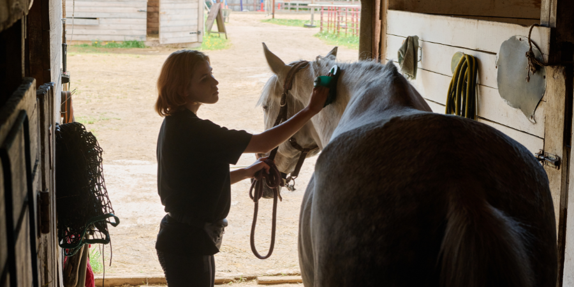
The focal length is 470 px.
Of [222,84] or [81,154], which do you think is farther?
[222,84]

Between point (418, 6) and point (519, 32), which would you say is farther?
point (418, 6)

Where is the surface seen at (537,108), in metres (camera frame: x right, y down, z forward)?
(1.16, -0.16, 2.16)

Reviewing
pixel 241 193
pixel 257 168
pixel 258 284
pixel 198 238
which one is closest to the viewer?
pixel 198 238

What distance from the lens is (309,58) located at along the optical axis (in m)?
11.7

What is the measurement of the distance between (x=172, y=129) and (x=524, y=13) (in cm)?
308

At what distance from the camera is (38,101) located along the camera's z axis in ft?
4.97

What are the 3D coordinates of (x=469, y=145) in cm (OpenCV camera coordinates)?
(43, 1, 109)

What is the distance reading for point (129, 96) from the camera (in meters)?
9.01

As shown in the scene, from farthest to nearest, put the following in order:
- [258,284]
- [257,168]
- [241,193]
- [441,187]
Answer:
1. [241,193]
2. [258,284]
3. [257,168]
4. [441,187]

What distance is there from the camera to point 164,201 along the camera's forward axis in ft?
6.13

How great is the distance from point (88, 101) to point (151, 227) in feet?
16.6

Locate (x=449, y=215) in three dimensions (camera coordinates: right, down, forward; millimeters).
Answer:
(335, 147, 957)

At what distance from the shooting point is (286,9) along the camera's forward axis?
2975 centimetres

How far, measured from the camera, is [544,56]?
2.04m

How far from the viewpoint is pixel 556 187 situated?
2.05 meters

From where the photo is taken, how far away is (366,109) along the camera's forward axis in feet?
5.22

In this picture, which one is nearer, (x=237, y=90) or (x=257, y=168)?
(x=257, y=168)

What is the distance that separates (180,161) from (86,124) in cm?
604

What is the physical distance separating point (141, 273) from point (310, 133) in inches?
73.2

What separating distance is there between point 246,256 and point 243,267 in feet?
0.72

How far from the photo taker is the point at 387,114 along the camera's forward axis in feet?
4.67

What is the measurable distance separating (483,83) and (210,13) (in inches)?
649
